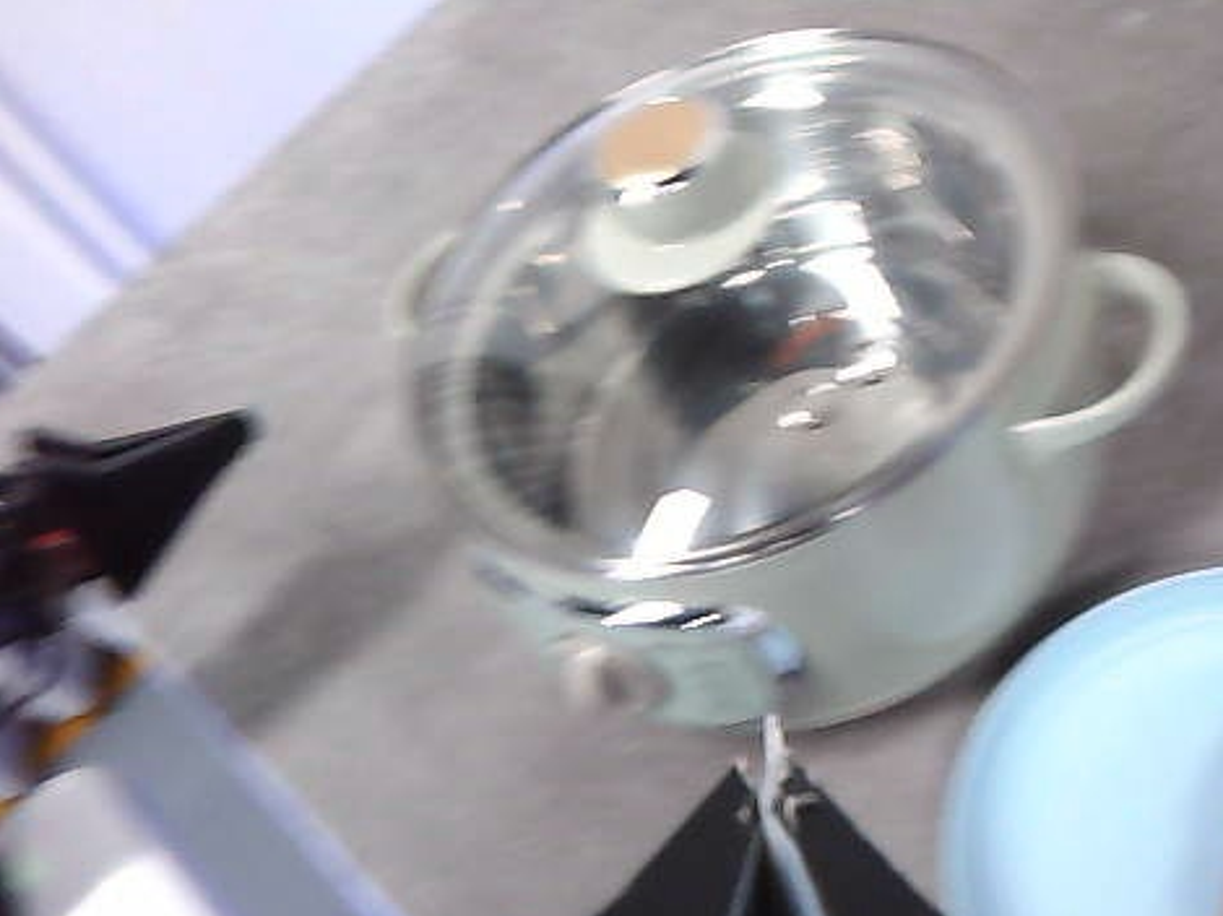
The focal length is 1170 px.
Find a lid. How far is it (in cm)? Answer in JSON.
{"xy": [732, 308], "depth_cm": 49.7}
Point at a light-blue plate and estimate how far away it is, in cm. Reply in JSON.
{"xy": [1125, 763], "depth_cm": 40.7}
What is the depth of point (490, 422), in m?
0.43
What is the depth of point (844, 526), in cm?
34.2
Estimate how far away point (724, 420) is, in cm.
51.5
